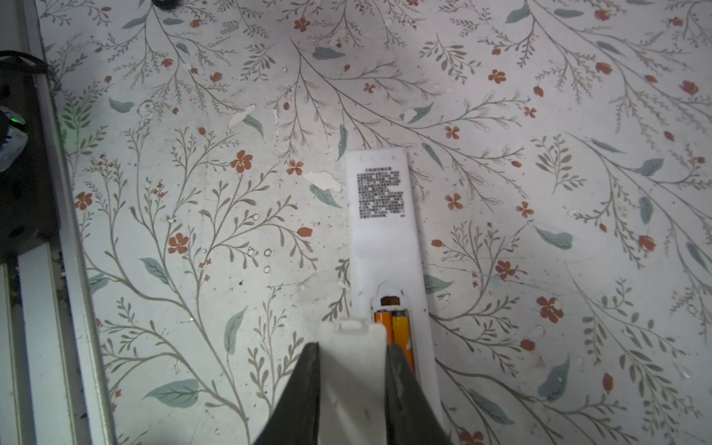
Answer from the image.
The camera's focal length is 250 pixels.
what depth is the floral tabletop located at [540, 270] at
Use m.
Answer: It's roughly 0.180 metres from the lens.
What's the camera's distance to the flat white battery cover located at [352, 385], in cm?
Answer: That's 8.7 centimetres.
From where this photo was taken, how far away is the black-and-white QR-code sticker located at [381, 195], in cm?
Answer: 18.0 centimetres from the camera.
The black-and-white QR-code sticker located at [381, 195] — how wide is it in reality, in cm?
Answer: 3.1 centimetres, roughly.
